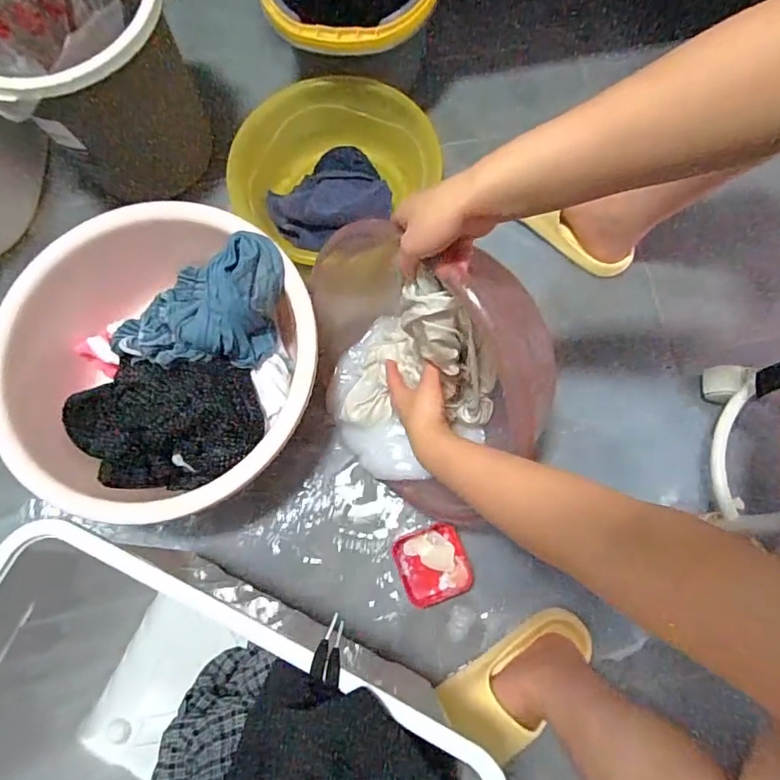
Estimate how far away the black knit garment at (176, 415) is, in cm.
64.3
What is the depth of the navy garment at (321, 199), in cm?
77.0
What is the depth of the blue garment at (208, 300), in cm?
64.1
